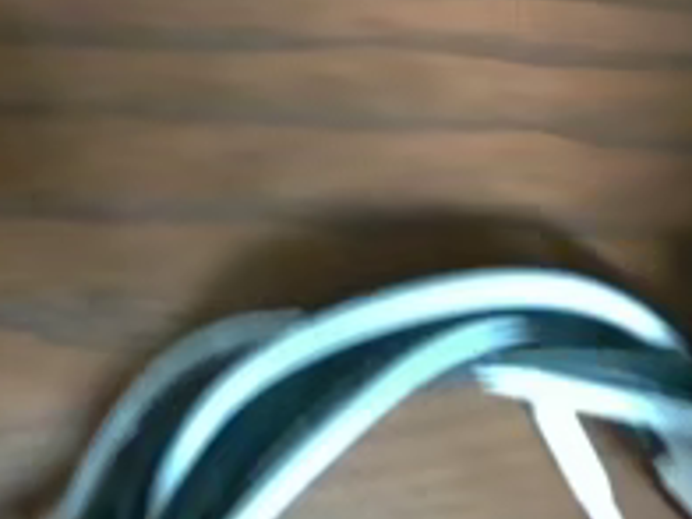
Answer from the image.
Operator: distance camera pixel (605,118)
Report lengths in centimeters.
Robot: 19.0 cm
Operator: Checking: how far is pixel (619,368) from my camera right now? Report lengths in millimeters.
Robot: 172 mm
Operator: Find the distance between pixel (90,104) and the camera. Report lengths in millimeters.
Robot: 162 mm
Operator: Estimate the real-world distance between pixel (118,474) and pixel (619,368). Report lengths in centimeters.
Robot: 7.5 cm
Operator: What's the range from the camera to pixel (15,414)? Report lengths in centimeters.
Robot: 15.7 cm
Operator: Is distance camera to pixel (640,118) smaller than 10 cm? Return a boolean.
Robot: False
